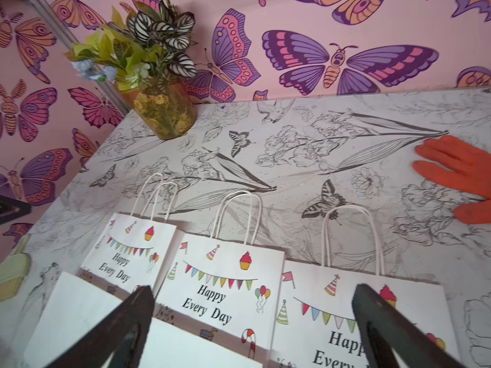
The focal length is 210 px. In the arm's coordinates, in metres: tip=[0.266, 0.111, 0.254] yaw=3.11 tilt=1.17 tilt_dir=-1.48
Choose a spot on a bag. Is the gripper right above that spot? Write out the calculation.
Bag: pixel (219, 290)
Going straight down, the gripper lands at: (303, 341)
Gap right in the picture ≈ -0.126 m
Gap up in the picture ≈ 0.065 m
Picture right, in the arm's axes = (cos(yaw), sin(yaw)) = (cos(3.11), sin(3.11)) = (-1.000, 0.032)
Picture up, in the arm's axes = (-sin(yaw), cos(yaw)) = (-0.032, -1.000)
Move = gap right × picture right + gap up × picture up = -0.126 × (-1.000, 0.032) + 0.065 × (-0.032, -1.000) = (0.124, -0.069) m
New position = tip + move = (0.266, 0.111) + (0.124, -0.069) = (0.390, 0.042) m
Distance to move = √(0.124² + (-0.069)²) = 0.142 m
Lined up (within 0.02 m)? 0.142 ≥ 0.02, so no
